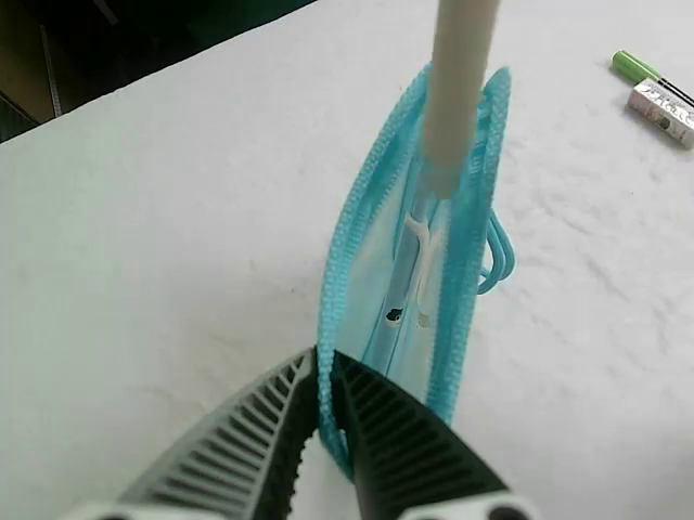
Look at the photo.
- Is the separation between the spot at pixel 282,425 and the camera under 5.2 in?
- Yes
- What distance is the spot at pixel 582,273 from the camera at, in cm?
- 28.7 cm
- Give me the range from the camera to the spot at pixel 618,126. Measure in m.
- 0.310 m
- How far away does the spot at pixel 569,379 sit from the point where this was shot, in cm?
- 26.7 cm
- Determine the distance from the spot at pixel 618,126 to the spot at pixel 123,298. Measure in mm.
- 338 mm
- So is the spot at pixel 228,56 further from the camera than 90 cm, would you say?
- No
